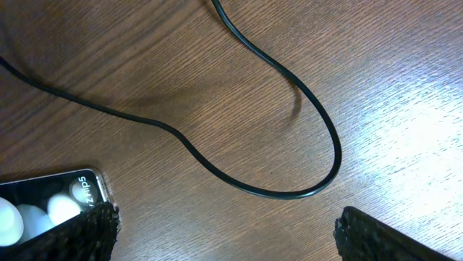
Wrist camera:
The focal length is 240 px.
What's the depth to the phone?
About 8.7 inches.
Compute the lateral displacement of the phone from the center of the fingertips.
Left: 7.0 inches.
